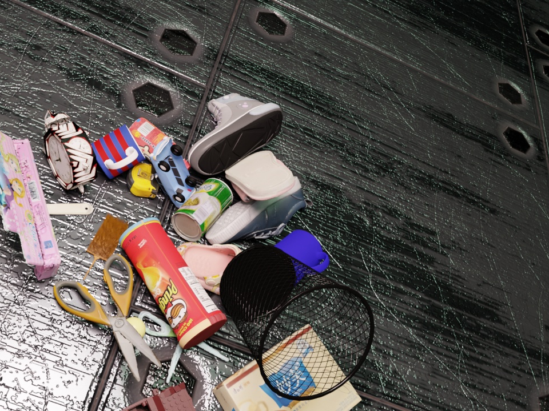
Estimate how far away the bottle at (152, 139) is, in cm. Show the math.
Edge pixels: (129, 127), (190, 168)
Actual size across the line of sight ~ 14.4 cm
Size in pixels = sqrt((190 - 129)**2 + (168 - 127)**2) = 73 px
Focal length ~ 520 px
Distance = focal length * actual size / size in pixels = 520 * 14.4 / 73 = 102.6 cm
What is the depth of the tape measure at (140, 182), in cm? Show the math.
Edge pixels: (143, 162), (143, 197)
Actual size across the line of sight ~ 6.8 cm
Size in pixels = 197 - 162 = 35 px
Distance = focal length * actual size / size in pixels = 520 * 6.8 / 35 = 101.0 cm
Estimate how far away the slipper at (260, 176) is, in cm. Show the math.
Edge pixels: (241, 199), (287, 167)
Actual size across the line of sight ~ 10.8 cm
Size in pixels = sqrt((287 - 241)**2 + (199 - 167)**2) = 56 px
Distance = focal length * actual size / size in pixels = 520 * 10.8 / 56 = 100.3 cm
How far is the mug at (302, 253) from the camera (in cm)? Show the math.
Edge pixels: (294, 230), (321, 272)
Actual size across the line of sight ~ 9.5 cm
Size in pixels = sqrt((321 - 294)**2 + (272 - 230)**2) = 50 px
Distance = focal length * actual size / size in pixels = 520 * 9.5 / 50 = 98.8 cm
